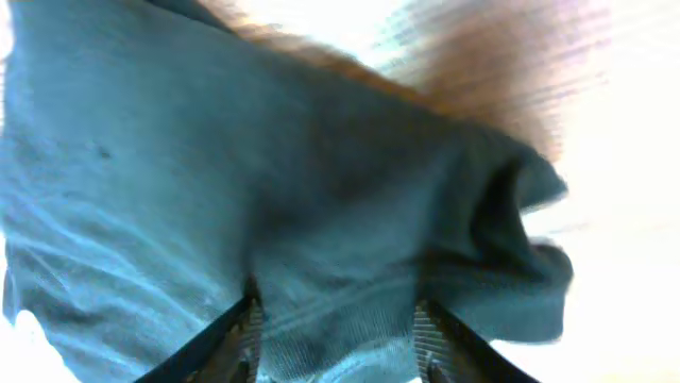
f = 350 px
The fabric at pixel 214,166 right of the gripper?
No
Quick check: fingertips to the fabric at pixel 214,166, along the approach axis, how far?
3.6 cm
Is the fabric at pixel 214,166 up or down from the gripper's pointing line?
Up
